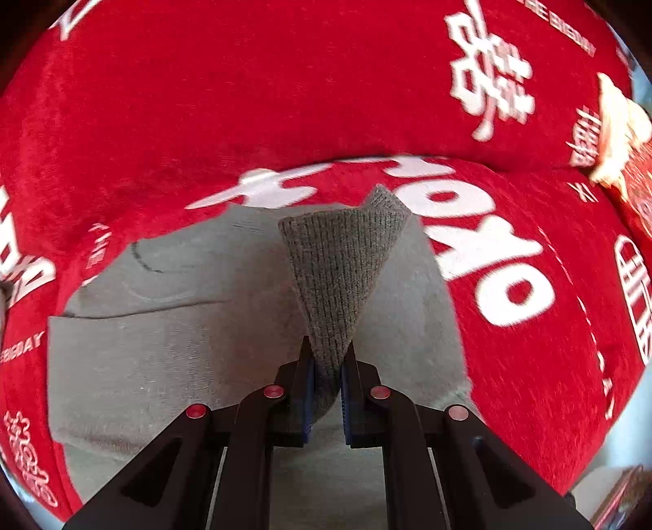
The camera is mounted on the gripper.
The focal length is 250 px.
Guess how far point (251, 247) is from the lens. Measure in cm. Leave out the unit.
21.0
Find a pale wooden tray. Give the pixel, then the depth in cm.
No pale wooden tray visible.
